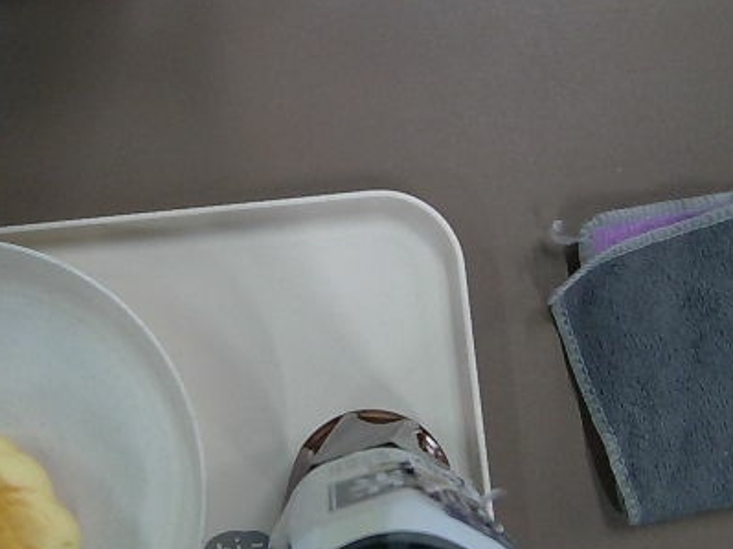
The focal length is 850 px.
(1) How far is pixel (315, 81) from me, looking through this camera in millimetres? Roughly is fine. Say it as you would aloud.
Solution: three hundred sixty-six millimetres
(2) How far is pixel (124, 437) from me, looking through this camera in millimetres? Roughly is fine. Say it as you would aloud.
Solution: three hundred forty-four millimetres
(3) How far is pixel (225, 289) from me, looking through this camera in millimetres? Roughly is fine. Say it as you would aloud.
Solution: three hundred fifty-six millimetres
(4) How far is pixel (61, 168) from me, looking through this camera in millimetres? Roughly is fine. Say it as you would aloud.
Solution: three hundred fifty-eight millimetres
(5) How far is pixel (199, 74) from me, looking through this camera in millimetres? Roughly is fine. Say it as you would aloud.
Solution: three hundred sixty-five millimetres
(6) How far is pixel (704, 39) from me, looking through this camera in millimetres? Roughly is fine. Say it as you would aloud.
Solution: three hundred seventy-four millimetres
(7) What's the range from the camera to pixel (122, 224) in millimetres? Roughly is fine. Say it as you would aloud.
Solution: three hundred fifty-two millimetres
